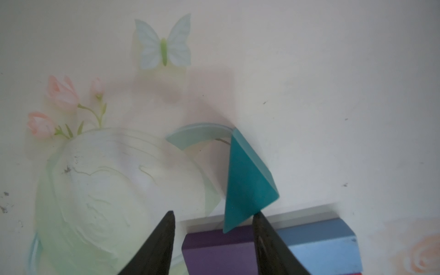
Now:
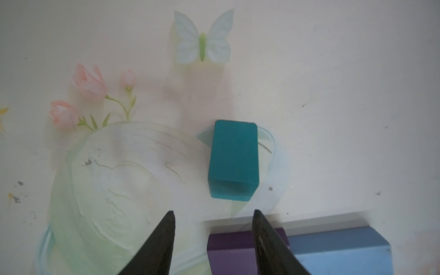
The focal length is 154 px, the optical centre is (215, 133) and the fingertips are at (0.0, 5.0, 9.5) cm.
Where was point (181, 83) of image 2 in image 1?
[147, 88]
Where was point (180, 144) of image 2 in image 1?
[152, 147]
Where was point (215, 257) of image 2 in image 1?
[190, 256]
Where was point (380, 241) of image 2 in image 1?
[347, 232]
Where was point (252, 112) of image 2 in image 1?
[217, 112]
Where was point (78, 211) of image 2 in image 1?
[61, 218]
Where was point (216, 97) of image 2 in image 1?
[181, 99]
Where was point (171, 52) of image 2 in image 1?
[135, 59]
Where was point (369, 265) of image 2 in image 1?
[337, 256]
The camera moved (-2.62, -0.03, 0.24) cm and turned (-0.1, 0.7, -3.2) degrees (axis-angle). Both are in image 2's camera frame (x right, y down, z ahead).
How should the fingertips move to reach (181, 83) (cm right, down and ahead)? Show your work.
Same point in image 1: (147, 88)
Lens distortion: small
Corrected for the turn = (147, 88) rotated by (0.1, -0.7, 3.2) degrees = (147, 84)
Disparity in x = 147 − 181 = -34 px
Pixels from centre = 147 − 215 = -68 px
Depth = (focal length × move right − pixels from centre × move ahead) ÷ disparity = (154 × (-2.62) − (-68) × 0.24) ÷ (-34) = (-403.48 − (-16.32)) ÷ (-34) = -387.16 ÷ (-34) = 11.4 cm
Right of the camera ≈ -2.5 cm
Down from the camera ≈ -3.4 cm
Offset = (right, down, depth) − fingertips = (-2.5, -3.4, 11.4) − (0.0, 5.0, 9.5) = (-2.5, -8.4, 1.9) cm
Would the fingertips close on that exact spot? no
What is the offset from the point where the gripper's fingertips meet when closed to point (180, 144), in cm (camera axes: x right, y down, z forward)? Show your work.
Same point in image 1: (152, 147)
Lens distortion: small
Corrected for the turn = (152, 147) rotated by (0.1, -0.7, 3.2) degrees = (149, 143)
Disparity in x = 149 − 180 = -31 px
Pixels from centre = 149 − 215 = -66 px
Depth = (focal length × move right − pixels from centre × move ahead) ÷ disparity = (154 × (-2.62) − (-66) × 0.24) ÷ (-31) = (-403.48 − (-15.84)) ÷ (-31) = -387.64 ÷ (-31) = 12.5 cm
Right of the camera = (x − centre x) × depth ÷ focal length = (180 − 215) × 12.5 ÷ 154 = -2.8 cm
Down from the camera = (y − centre y) × depth ÷ focal length = (144 − 133) × 12.5 ÷ 154 = 0.9 cm
Offset = (right, down, depth) − fingertips = (-2.8, 0.9, 12.5) − (0.0, 5.0, 9.5) = (-2.8, -4.1, 3.0) cm
Would the fingertips close on that exact spot? no
